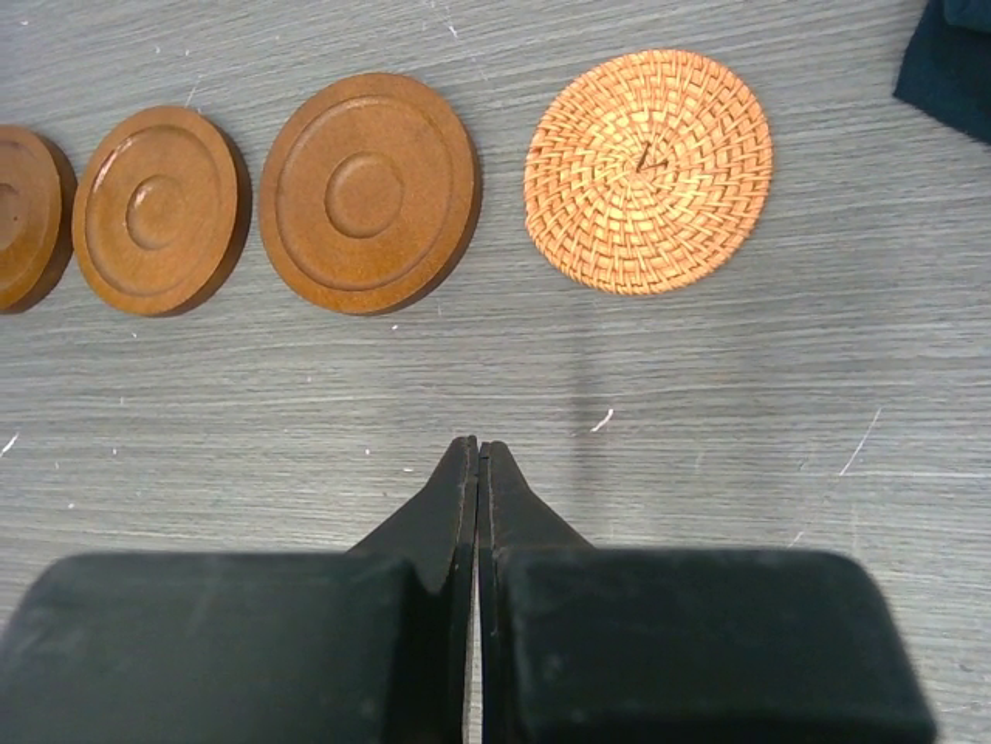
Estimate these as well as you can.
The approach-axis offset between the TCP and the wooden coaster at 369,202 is 15.6 cm.
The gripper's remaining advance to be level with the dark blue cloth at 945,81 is 12.9 cm.
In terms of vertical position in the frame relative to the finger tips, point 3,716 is further down.
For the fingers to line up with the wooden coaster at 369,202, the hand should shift 5.1 cm to the left.
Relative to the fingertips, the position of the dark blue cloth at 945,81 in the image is higher.
